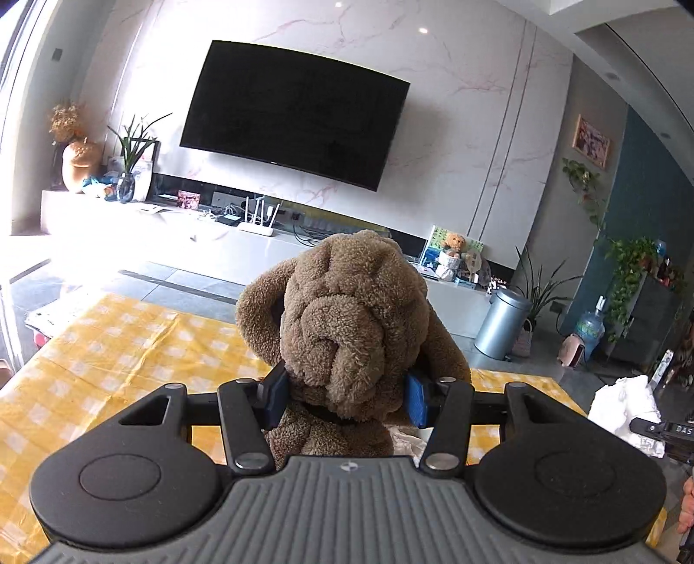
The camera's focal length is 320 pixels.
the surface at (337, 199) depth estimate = 184.4 centimetres.
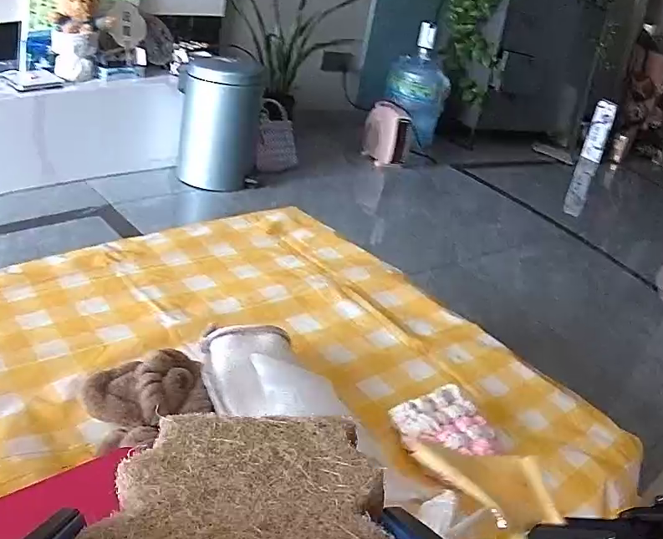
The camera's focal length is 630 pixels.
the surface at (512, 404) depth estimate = 58.7 centimetres.
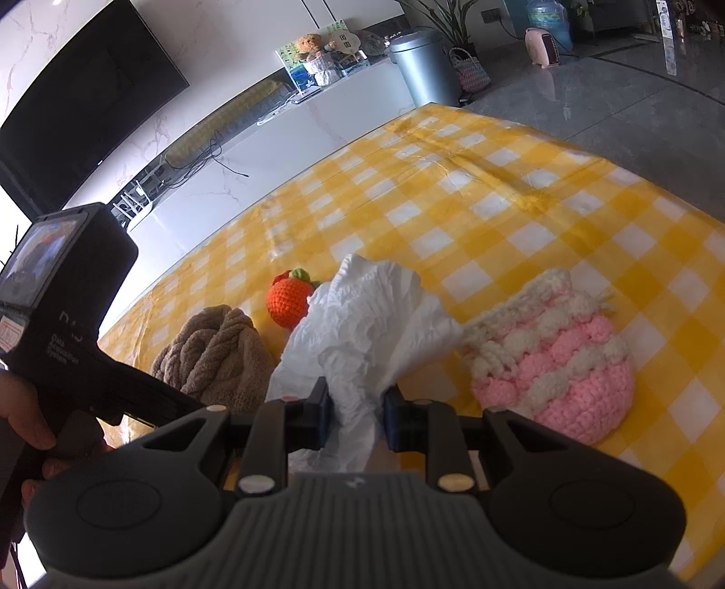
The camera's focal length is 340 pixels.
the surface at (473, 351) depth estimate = 16.2 centimetres.
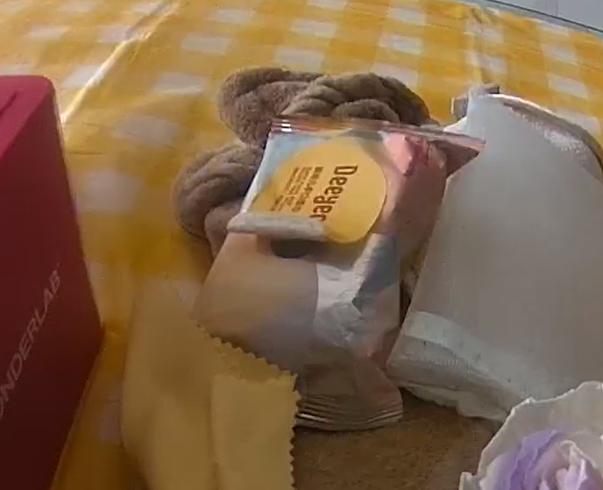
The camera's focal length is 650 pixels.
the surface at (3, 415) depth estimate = 17.7 centimetres.
